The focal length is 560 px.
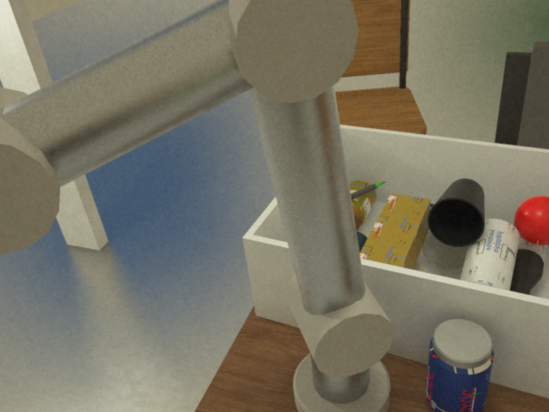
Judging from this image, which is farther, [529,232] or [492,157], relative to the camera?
[492,157]

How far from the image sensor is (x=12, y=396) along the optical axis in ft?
5.841

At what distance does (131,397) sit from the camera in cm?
172.7

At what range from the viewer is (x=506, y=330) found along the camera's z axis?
2.401 ft

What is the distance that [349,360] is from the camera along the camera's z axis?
67.9cm

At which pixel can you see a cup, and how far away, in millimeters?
(459, 214), 963 millimeters

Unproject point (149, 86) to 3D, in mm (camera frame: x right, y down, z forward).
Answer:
(-101, -96, 448)

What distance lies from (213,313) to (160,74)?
5.325 feet

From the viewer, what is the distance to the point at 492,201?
3.514ft

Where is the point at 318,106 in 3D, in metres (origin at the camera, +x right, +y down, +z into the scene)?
(0.040, -0.090, 0.504)

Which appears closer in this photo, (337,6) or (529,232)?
(337,6)

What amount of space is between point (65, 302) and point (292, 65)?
6.280ft

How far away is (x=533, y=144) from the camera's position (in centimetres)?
224.7

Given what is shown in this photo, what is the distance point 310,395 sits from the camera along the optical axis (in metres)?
0.771

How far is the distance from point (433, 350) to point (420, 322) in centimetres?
7.6

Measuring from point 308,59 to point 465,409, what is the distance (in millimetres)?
524

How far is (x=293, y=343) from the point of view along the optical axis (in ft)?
2.943

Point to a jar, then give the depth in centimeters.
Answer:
(459, 370), 69.2 centimeters

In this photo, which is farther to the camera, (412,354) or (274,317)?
(274,317)
